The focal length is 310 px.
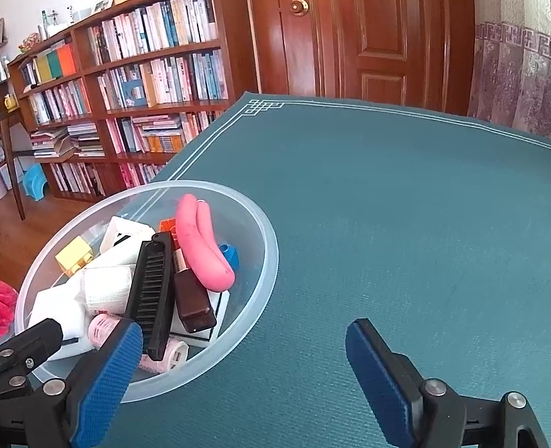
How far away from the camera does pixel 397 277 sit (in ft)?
0.769

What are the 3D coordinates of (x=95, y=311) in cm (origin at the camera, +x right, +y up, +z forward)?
(-12.8, -6.2, 19.1)

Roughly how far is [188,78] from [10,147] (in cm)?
142.1

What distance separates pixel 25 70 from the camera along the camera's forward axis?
136.0cm

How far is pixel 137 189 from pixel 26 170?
2.518 metres

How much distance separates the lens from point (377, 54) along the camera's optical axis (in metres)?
1.003

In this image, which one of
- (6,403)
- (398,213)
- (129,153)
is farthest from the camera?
(129,153)

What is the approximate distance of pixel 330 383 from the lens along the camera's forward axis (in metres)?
0.174

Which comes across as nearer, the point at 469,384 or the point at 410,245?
the point at 469,384

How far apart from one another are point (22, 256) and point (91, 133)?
2.704 ft

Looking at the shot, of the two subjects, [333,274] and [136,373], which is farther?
[333,274]

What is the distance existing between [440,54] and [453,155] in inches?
32.83

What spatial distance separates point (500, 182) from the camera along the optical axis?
32.8 cm

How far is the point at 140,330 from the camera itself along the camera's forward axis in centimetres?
10.9

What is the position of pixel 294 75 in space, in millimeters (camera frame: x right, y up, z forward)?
(86, 593, 1160)

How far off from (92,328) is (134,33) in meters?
1.354

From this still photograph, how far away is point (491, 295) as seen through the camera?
0.209 m

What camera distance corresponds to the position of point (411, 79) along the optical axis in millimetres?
1015

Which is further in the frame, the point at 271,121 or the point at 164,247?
the point at 271,121

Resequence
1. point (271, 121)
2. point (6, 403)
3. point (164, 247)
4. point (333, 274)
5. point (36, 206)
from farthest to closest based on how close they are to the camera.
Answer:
point (36, 206) > point (271, 121) > point (333, 274) > point (164, 247) > point (6, 403)

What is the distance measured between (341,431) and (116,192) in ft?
5.998

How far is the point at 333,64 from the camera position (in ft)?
3.532

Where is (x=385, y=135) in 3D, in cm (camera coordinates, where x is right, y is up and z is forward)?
(16.4, 12.9, 43.0)
